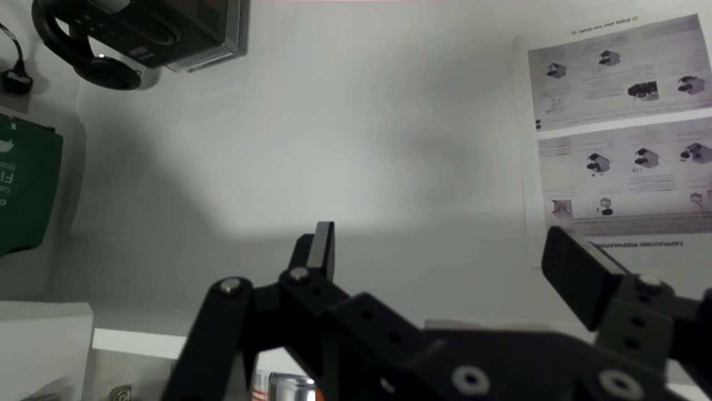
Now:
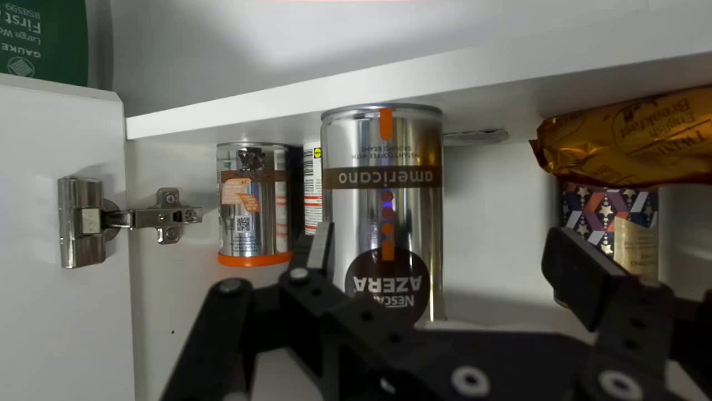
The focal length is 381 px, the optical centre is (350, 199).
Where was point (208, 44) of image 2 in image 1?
[175, 204]
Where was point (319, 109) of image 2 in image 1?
[269, 369]
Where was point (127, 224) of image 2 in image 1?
out of view
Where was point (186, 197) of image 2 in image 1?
[137, 393]
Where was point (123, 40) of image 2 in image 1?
[92, 186]
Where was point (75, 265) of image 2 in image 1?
out of view
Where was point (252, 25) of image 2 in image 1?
[219, 195]
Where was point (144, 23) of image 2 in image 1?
[117, 174]
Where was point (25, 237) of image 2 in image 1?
out of view
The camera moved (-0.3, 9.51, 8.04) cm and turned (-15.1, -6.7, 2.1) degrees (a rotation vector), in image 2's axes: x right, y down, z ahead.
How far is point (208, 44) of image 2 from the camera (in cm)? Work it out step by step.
Same point in image 1: (175, 204)
Lens distortion: small
Without the rotation = (175, 204) rotated by (15.1, 6.7, -2.1) degrees = (221, 109)
Parallax in y = 109 - 44 = 65 px
Pixels from centre = 109 - 199 = -90 px
Depth = (focal length · move down - pixels from centre · move ahead) / parallax = (381 · 9.51 - (-90) · 8.04) / 65 = (3623.31 - (-723.6)) / 65 = 4346.91 / 65 = 66.9 cm
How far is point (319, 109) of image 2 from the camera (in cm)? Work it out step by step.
Same point in image 1: (269, 369)
Lens distortion: small
Without the rotation = (269, 369) rotated by (15.1, 6.7, -2.1) degrees = (323, 259)
Parallax in y = 259 - 109 = 150 px
Pixels from centre = 259 - 199 = 60 px
Depth = (focal length · move down - pixels from centre · move ahead) / parallax = (381 · 9.51 - 60 · 8.04) / 150 = (3623.31 - 482.4) / 150 = 3140.91 / 150 = 20.9 cm
